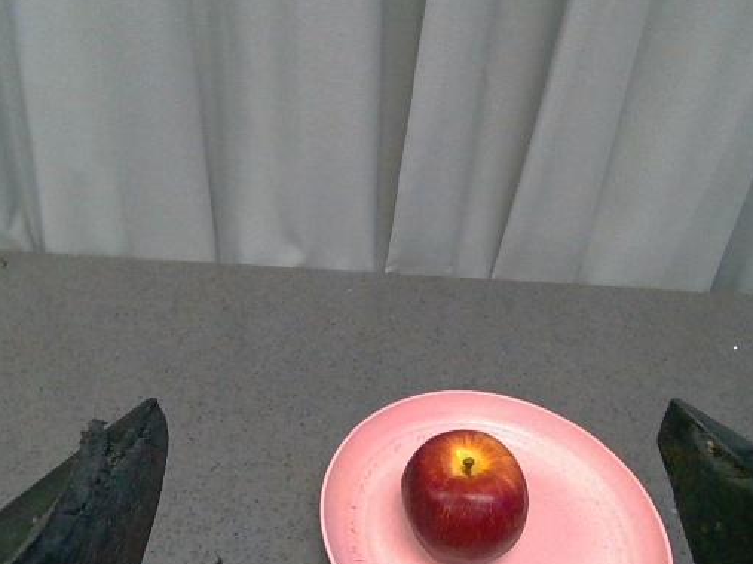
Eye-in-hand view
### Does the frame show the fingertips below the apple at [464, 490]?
No

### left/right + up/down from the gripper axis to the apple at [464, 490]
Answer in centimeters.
Right by 5.6 centimeters, down by 19.8 centimeters

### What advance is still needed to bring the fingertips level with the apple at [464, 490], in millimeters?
Around 169 millimeters

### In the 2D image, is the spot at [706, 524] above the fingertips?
No

